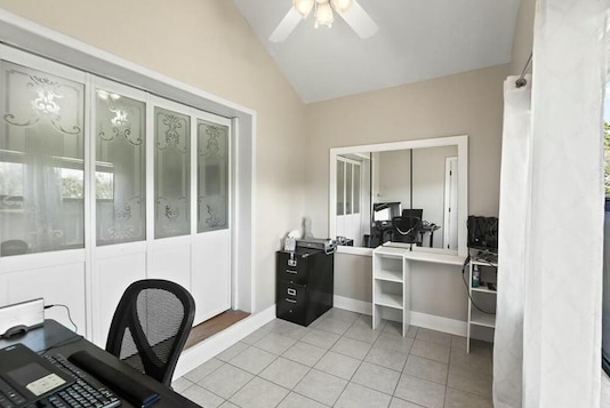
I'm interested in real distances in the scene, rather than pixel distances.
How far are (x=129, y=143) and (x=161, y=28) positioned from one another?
2.89 ft

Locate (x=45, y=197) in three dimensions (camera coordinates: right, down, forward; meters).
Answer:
(-1.64, -0.04, 1.66)

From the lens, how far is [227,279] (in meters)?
3.03

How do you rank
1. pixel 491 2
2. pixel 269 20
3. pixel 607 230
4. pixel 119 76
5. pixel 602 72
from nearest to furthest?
pixel 602 72, pixel 607 230, pixel 119 76, pixel 491 2, pixel 269 20

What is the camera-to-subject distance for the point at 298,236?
355 cm

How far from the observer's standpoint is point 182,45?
219 cm

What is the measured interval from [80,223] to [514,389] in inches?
121

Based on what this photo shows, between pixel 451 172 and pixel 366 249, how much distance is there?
49.6 inches

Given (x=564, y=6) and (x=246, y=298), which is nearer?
(x=564, y=6)

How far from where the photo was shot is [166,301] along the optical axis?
114 cm

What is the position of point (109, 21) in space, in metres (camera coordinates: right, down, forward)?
(-1.24, -1.14, 1.73)

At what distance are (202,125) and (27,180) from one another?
1.46 m

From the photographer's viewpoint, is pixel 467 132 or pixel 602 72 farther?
pixel 467 132

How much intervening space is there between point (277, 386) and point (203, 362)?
69 centimetres

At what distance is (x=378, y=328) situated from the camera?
304 cm

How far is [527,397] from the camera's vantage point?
1.25 metres

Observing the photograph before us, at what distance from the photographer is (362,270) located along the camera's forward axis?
344 cm

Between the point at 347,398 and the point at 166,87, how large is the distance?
2.67 metres

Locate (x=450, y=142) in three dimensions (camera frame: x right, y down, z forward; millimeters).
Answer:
(1467, -618, 2976)

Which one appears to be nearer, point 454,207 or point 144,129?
point 144,129

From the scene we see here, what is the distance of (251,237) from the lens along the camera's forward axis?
295 centimetres

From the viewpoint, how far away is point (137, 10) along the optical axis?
1.89m

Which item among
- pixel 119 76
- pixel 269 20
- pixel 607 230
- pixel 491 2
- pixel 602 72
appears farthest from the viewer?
pixel 269 20
